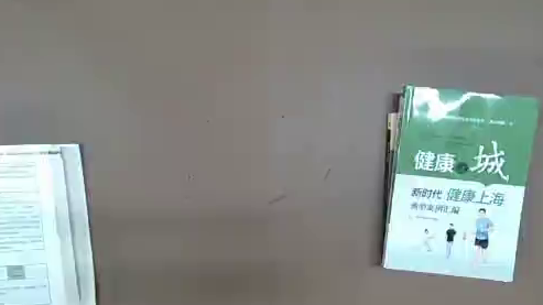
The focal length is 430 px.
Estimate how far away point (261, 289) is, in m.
0.61
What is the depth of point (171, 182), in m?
0.59
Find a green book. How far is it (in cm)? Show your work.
Pixel: (458, 183)
Opposite edges: (446, 274), (467, 91)
Apparent span = √((467 - 446)² + (274 - 91)²) = 184 px
True span ≈ 23.9 cm
Distance from the camera = focal length × true span / apparent span = 430 × 23.9 / 184 = 55.9 cm
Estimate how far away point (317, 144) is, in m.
0.59
